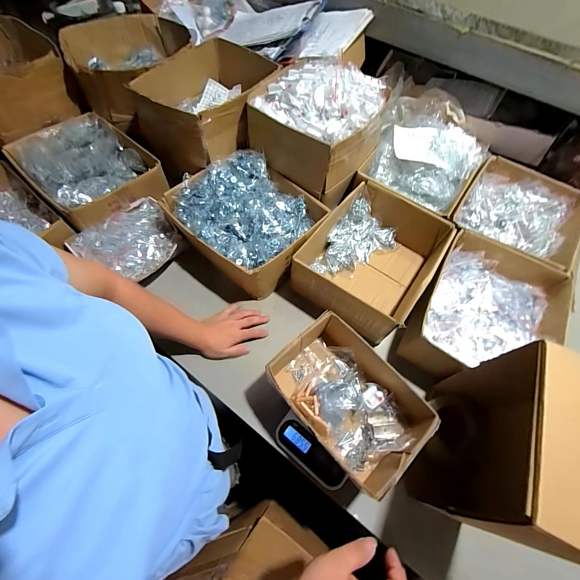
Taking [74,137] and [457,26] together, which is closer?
[457,26]

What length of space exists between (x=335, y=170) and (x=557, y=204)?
2.088 ft

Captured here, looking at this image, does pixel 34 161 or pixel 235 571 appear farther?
pixel 34 161

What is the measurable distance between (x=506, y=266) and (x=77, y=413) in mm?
825

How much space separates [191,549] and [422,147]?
991 mm

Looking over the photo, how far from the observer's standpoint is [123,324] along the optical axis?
12.22 inches

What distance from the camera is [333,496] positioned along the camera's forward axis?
0.500 meters

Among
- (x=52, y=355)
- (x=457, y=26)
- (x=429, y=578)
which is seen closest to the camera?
(x=52, y=355)

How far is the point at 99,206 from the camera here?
663mm

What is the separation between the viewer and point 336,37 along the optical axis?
0.807 meters

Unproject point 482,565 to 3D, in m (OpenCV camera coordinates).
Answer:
(0.332, 0.475, 0.491)

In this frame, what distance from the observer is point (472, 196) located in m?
0.809

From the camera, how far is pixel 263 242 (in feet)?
2.083

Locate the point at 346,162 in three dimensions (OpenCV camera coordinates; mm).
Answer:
(137, -309, 688)

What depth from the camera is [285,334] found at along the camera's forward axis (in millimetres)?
658

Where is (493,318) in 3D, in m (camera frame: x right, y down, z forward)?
(0.441, 0.061, 0.619)

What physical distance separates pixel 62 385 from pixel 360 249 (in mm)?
664

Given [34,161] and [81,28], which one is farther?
[81,28]

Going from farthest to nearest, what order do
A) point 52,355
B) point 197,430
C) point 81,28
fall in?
point 81,28
point 197,430
point 52,355

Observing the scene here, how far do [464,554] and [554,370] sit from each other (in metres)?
0.396

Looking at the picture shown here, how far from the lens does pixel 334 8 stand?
85.2 centimetres

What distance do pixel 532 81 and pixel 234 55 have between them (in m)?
0.803

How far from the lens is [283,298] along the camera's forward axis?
2.277 feet
